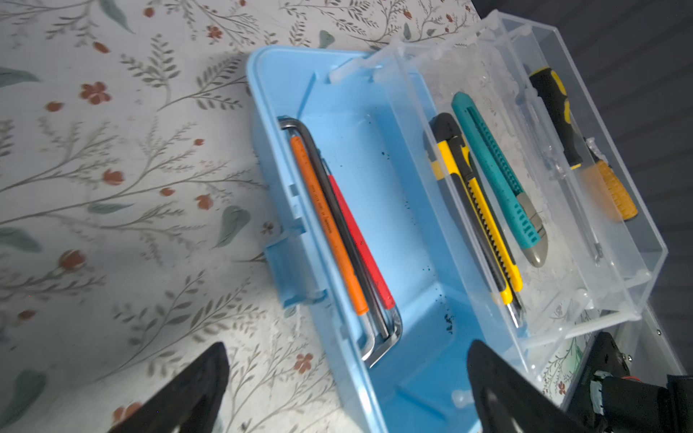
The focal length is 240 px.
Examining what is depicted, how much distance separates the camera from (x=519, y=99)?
0.201 meters

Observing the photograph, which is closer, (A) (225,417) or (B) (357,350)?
(B) (357,350)

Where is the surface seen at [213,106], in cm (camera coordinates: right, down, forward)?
(-11.3, -8.7, 20.7)

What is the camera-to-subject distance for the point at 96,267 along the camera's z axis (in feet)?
0.493

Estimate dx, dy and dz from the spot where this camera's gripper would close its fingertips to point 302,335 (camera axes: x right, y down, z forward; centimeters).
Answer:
(-3.5, 3.6, 9.8)

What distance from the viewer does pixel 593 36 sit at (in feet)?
1.404

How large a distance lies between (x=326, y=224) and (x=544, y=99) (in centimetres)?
20.7

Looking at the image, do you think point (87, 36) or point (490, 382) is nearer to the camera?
point (490, 382)

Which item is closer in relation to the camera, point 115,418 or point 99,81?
point 115,418

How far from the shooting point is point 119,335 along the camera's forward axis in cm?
14.7

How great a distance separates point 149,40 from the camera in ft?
0.647

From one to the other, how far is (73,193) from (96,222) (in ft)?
0.069

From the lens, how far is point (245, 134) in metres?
0.213

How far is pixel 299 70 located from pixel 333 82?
0.100 ft

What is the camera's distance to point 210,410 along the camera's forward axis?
83 mm

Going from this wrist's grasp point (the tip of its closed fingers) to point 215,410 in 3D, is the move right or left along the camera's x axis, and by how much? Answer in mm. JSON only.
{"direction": "left", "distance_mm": 45}

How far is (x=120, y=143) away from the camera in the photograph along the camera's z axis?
0.562 feet

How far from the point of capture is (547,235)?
0.225m

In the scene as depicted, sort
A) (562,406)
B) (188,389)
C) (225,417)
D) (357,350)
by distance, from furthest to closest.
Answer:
1. (562,406)
2. (225,417)
3. (357,350)
4. (188,389)

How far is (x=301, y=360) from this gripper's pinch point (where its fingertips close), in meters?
0.113

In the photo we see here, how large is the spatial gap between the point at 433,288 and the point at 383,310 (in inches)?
2.73

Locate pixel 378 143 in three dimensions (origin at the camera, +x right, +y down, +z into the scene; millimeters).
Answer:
(36, -77, 276)

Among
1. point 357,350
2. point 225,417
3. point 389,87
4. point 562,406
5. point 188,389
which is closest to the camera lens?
point 188,389

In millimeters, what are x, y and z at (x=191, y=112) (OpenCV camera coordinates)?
(-126, -79, 198)

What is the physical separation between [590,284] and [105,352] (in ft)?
1.109

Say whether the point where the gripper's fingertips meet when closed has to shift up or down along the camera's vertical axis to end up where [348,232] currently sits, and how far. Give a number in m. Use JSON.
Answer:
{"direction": "up", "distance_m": 0.037}

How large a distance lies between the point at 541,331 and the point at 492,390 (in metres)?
0.150
